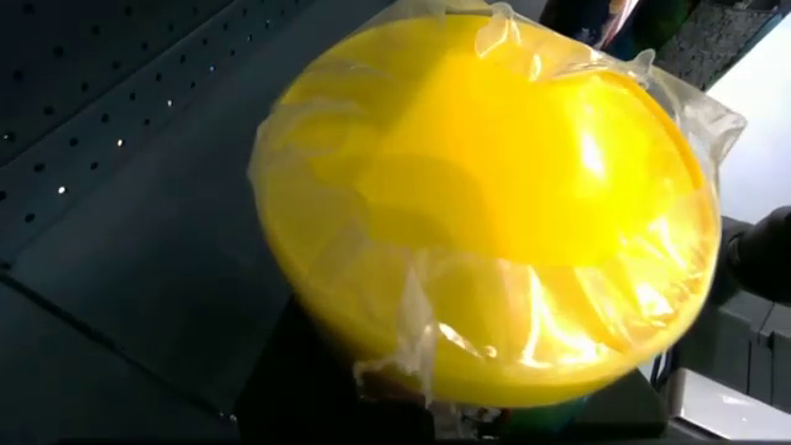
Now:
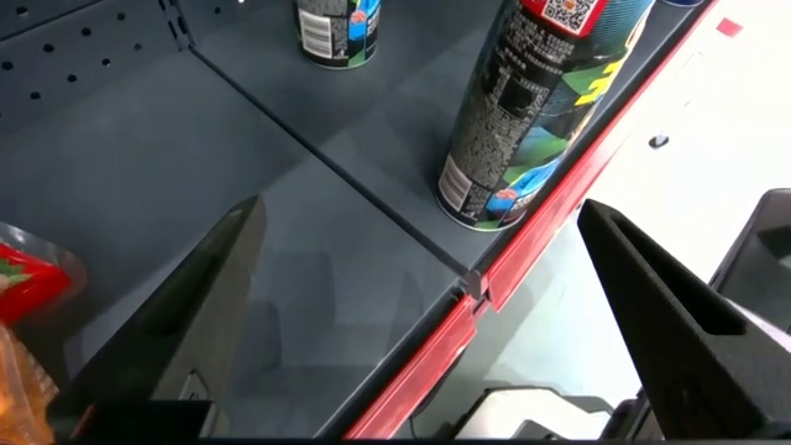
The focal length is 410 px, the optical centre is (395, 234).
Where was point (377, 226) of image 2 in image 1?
out of view
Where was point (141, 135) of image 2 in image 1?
out of view
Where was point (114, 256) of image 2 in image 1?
out of view
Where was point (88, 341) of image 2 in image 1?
out of view
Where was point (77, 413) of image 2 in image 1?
on the gripper
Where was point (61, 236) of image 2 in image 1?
out of view
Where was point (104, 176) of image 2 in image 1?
out of view
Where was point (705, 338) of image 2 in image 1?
on the gripper
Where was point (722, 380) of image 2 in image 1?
on the gripper
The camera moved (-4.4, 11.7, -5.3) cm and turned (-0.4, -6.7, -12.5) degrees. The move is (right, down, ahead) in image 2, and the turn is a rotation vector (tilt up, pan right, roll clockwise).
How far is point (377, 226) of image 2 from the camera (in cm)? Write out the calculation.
Same point in image 1: out of view, so can't triangulate
Depth ≈ 26.5 cm
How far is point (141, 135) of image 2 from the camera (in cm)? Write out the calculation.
Same point in image 1: out of view, so can't triangulate
Depth ≈ 27.7 cm
